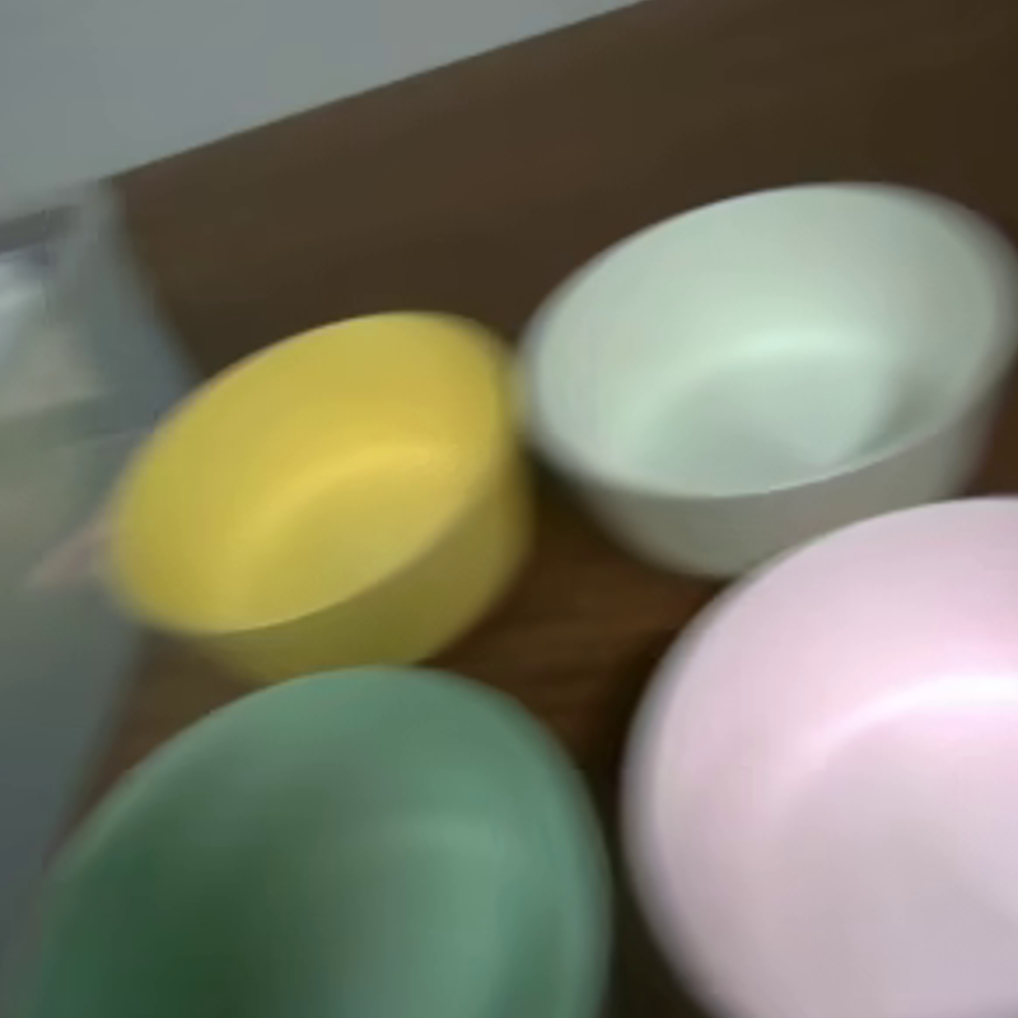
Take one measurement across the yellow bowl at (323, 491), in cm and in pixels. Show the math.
Real size ≈ 11.7 cm
Opposite edges: (111, 525), (524, 472)
Size in pixels = √((524 - 111)² + (525 - 472)²) = 416 px
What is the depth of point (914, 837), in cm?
22.7
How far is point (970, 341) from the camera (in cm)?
27.9
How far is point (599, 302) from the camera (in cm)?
32.7
